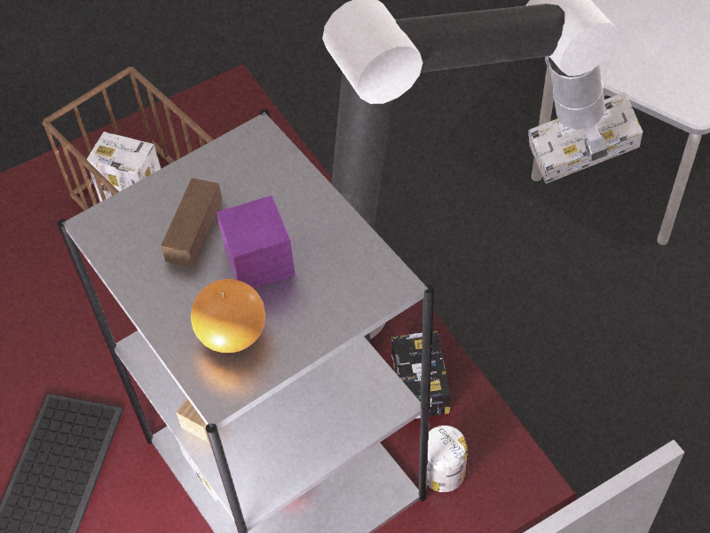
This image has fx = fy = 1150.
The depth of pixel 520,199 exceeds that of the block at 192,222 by 5.9 feet.
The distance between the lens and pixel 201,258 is 4.3 feet.
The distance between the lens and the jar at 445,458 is 5.5 feet.
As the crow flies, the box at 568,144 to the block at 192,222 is 2.5 feet.
